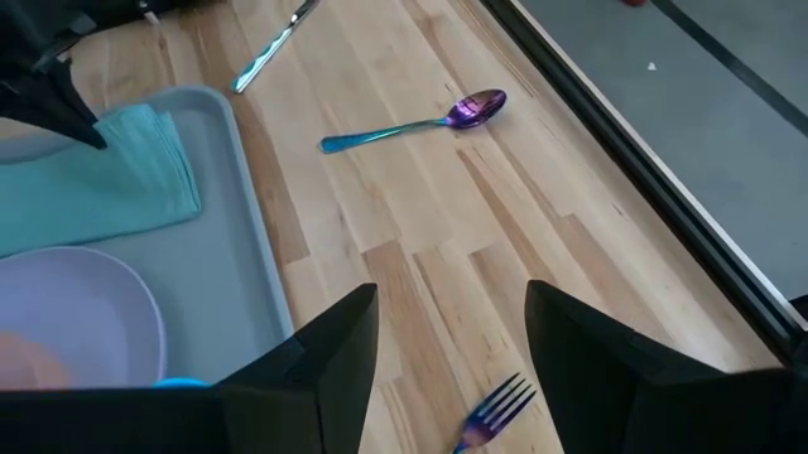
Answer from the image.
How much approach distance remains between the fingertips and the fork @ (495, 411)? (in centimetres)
Approx. 15.7 centimetres.
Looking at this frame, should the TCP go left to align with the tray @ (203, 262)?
Yep
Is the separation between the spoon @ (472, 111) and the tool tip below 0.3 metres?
Nope
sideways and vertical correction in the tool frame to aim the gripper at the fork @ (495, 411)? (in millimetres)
You'd move 55 millimetres to the right and 194 millimetres down.
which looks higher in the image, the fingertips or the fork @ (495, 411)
In the image, the fingertips appear higher than the fork @ (495, 411).
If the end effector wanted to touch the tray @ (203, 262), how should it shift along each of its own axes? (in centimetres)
Measured from the fingertips in the gripper's own frame, the tray @ (203, 262) lies 21.2 centimetres to the left, 11.4 centimetres down and 26.2 centimetres forward.
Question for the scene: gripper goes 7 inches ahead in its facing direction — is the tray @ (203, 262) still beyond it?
Yep
